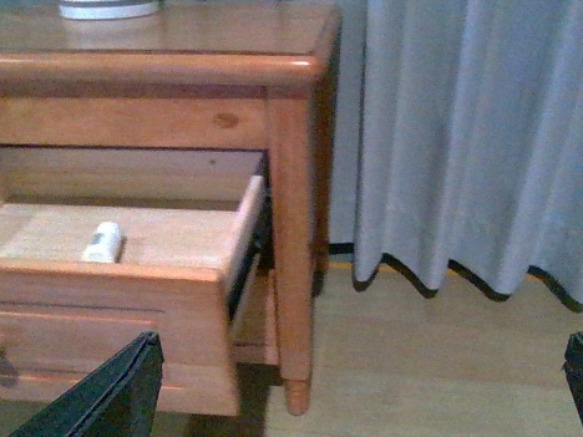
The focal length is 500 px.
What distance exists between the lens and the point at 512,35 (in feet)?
2.280

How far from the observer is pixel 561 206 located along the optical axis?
31.27 inches

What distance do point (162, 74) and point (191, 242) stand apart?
166mm

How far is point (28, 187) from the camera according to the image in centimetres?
58.4

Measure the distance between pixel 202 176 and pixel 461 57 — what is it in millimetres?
427

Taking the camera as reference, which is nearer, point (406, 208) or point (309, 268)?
point (309, 268)

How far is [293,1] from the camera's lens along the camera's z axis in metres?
0.765

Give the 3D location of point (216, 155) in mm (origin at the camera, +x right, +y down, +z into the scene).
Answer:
(-78, -66, 528)

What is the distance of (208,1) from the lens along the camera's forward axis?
0.782 meters

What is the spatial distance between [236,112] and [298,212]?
4.61 inches

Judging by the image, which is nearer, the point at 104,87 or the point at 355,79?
the point at 104,87

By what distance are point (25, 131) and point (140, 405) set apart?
0.505 meters

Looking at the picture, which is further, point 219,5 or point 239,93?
point 219,5

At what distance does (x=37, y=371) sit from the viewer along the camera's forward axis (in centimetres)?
38.8

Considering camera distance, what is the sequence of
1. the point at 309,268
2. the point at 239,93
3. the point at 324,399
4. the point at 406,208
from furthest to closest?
1. the point at 406,208
2. the point at 324,399
3. the point at 309,268
4. the point at 239,93

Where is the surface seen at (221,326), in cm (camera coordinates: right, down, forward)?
(-4.8, 7.5, 34.2)

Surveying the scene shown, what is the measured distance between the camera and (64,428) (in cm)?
7.2

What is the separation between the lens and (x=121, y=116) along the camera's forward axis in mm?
490

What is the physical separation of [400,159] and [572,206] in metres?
0.294

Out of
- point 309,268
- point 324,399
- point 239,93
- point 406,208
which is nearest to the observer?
point 239,93

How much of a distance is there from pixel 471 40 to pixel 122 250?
0.550 m

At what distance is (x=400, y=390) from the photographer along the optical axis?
2.444ft

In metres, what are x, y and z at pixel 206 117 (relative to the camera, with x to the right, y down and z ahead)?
(-0.080, -0.095, 0.477)
